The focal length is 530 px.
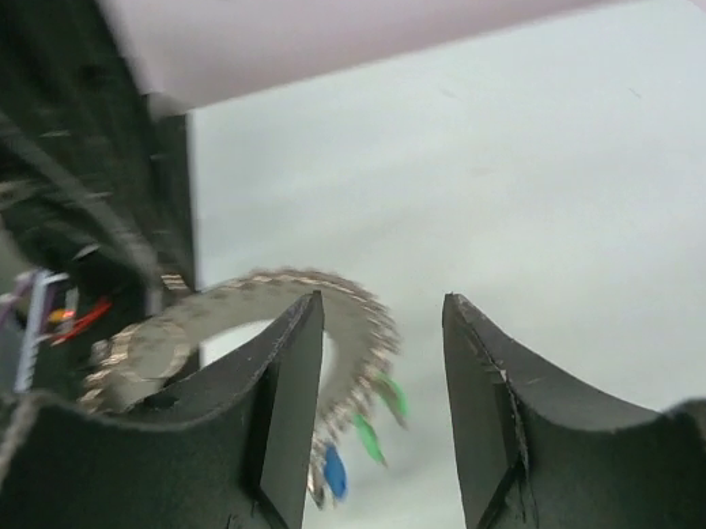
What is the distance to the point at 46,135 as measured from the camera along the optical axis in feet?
0.628

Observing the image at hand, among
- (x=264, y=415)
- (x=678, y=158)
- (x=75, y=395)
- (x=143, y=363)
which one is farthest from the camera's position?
(x=678, y=158)

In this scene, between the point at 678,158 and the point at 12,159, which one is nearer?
the point at 12,159

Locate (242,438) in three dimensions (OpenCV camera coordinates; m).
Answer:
(-0.014, 0.022, 0.070)

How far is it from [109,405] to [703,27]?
79.2cm

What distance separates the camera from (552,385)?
0.082 metres

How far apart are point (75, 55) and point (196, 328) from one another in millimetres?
108

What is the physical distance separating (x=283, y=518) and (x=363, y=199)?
49.1 cm

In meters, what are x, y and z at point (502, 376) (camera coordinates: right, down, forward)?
(0.025, 0.018, 0.087)

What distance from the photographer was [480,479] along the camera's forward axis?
3.62 inches

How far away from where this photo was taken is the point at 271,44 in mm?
710

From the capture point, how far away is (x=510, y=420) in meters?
0.070

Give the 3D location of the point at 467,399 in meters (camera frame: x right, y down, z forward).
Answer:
(0.023, 0.027, 0.105)

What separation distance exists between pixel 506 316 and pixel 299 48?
475 millimetres

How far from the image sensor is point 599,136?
1.877ft

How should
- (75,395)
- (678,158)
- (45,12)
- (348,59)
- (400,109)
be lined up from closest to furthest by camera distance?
(45,12), (75,395), (678,158), (400,109), (348,59)

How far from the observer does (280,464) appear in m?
0.094

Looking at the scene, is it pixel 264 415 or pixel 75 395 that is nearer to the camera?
pixel 264 415

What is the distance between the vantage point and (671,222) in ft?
1.623

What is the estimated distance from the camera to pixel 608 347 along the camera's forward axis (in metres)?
0.436

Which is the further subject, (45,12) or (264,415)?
(45,12)

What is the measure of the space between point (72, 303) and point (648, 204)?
22.94 inches

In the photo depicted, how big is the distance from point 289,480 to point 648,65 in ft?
2.318
